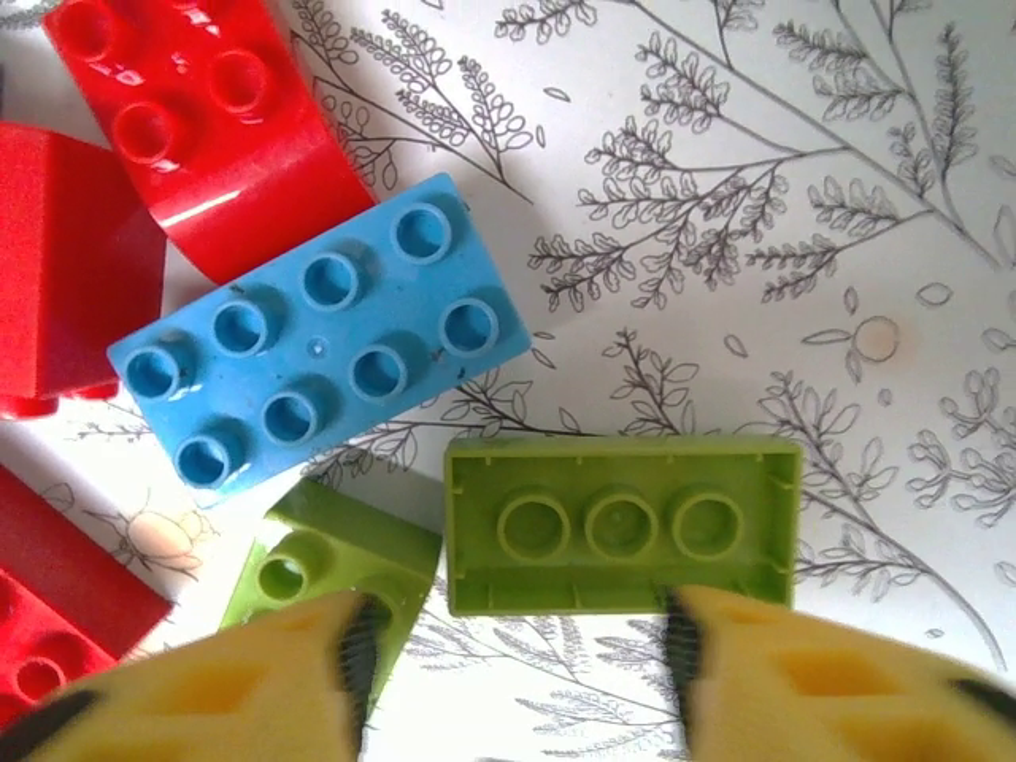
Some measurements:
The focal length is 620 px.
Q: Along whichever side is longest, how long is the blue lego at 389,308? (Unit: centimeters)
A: 6
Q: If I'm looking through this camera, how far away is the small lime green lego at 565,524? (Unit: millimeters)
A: 107
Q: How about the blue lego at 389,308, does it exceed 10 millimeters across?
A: yep
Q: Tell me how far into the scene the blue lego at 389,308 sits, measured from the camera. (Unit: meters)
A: 0.10
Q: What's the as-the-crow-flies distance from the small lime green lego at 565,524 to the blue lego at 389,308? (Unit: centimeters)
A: 5
